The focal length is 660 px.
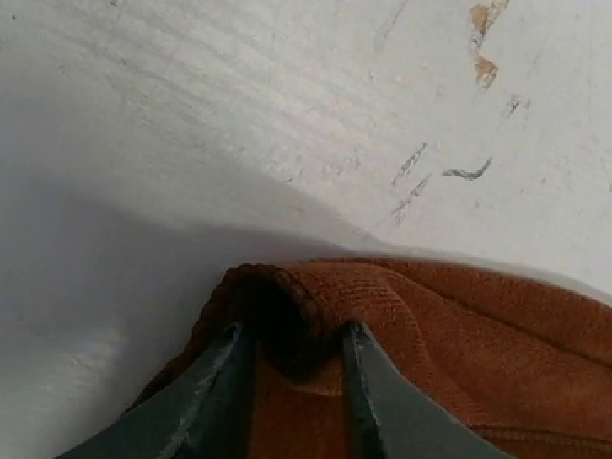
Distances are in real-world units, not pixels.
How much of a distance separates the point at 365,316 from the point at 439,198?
4.1cm

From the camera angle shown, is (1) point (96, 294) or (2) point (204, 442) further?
(1) point (96, 294)

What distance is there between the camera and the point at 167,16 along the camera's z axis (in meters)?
0.136

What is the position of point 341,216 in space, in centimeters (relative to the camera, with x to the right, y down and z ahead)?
(0.9, -0.3, 17.0)

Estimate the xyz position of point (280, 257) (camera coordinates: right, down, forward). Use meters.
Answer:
(-0.006, 0.007, 0.167)

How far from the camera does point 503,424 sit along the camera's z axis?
21.8 centimetres

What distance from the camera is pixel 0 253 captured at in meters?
0.138

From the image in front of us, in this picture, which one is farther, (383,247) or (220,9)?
(383,247)

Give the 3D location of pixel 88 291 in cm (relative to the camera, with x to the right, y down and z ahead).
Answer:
(-4.8, 1.4, 14.8)

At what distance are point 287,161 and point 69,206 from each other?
0.164ft

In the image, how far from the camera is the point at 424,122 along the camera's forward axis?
17.2 cm

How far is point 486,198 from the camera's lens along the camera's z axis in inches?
7.46

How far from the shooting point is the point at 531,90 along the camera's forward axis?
0.183 metres

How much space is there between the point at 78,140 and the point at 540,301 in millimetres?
146

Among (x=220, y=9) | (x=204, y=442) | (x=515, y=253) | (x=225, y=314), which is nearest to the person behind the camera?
(x=204, y=442)

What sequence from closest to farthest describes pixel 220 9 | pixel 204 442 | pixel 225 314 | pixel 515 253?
pixel 204 442
pixel 220 9
pixel 225 314
pixel 515 253

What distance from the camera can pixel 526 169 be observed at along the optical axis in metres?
0.192

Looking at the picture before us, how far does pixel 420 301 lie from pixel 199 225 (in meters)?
0.067

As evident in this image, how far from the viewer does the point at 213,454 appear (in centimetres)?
9.2

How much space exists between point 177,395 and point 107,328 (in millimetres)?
59

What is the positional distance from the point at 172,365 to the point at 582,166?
0.137m

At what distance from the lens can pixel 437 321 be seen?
0.188 metres

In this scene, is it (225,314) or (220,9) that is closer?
(220,9)
